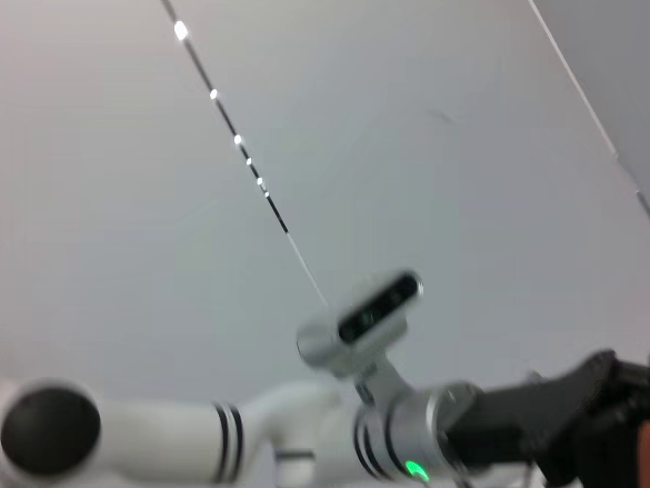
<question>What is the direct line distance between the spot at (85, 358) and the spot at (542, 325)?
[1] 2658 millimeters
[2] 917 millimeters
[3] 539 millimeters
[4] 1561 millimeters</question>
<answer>[3]</answer>
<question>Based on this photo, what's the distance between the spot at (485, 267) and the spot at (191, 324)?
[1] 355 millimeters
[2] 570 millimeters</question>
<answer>[1]</answer>
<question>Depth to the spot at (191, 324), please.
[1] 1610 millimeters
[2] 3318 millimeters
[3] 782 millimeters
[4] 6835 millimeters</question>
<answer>[3]</answer>
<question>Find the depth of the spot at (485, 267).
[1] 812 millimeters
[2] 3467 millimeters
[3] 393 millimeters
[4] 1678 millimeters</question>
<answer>[1]</answer>
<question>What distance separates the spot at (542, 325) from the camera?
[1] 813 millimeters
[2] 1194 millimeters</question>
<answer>[1]</answer>
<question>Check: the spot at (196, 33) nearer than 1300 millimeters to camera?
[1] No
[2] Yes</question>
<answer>[2]</answer>
